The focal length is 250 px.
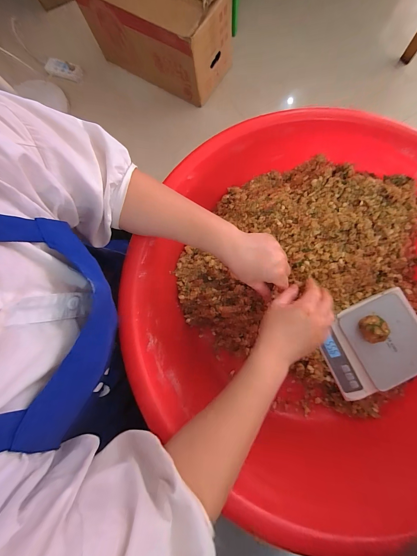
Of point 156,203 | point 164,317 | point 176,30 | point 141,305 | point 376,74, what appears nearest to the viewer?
point 156,203

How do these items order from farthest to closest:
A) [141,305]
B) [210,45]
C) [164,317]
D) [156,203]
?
[210,45], [164,317], [141,305], [156,203]

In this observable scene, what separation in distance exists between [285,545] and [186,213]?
0.433m

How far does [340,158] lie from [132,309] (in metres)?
0.481

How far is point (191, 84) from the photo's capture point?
3.370 ft

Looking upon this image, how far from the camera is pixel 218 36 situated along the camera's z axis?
914mm

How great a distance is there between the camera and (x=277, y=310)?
1.229ft

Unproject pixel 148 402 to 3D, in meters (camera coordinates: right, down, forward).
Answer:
(-0.079, 0.164, 0.374)

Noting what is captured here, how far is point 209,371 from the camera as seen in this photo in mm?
532

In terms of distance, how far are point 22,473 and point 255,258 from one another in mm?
307

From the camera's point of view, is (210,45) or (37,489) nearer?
(37,489)

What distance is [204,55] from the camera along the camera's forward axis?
0.916m

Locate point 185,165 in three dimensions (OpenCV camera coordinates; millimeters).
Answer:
(-39, -200, 413)

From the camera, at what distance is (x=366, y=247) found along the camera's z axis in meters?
0.450

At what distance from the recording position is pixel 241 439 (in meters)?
0.322

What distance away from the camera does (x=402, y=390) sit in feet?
1.614

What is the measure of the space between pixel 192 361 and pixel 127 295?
7.68 inches

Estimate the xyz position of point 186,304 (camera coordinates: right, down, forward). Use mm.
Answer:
(-43, 48, 537)

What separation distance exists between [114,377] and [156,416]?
9.2 cm

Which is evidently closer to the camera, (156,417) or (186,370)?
(156,417)

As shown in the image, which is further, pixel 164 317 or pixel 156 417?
pixel 164 317

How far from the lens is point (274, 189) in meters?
0.502

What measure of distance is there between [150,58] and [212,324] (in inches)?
48.45
